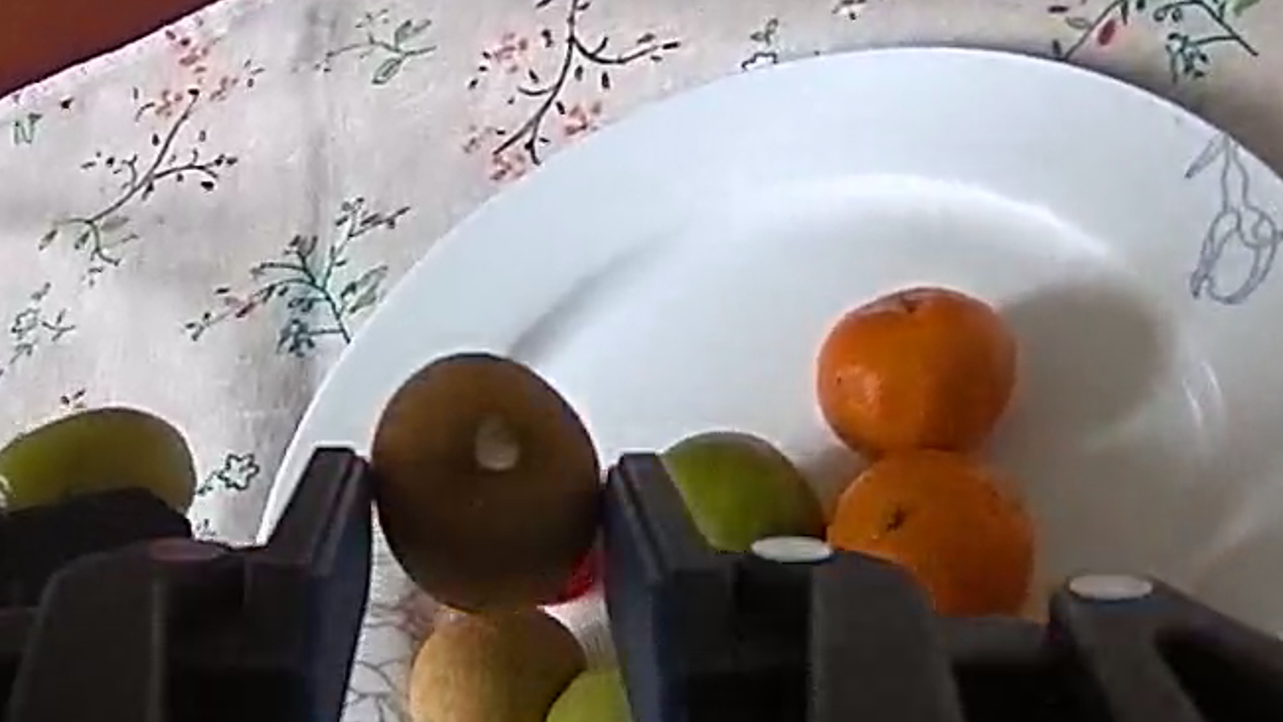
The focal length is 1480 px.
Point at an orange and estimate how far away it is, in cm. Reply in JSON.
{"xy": [918, 367], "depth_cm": 22.5}
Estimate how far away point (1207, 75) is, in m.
0.272
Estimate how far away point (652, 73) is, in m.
0.337
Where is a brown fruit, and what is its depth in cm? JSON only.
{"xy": [492, 679], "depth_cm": 22.0}
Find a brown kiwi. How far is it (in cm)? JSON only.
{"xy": [480, 456], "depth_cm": 14.3}
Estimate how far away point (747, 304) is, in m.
0.282
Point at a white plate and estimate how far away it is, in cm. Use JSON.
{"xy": [1205, 421], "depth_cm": 21.9}
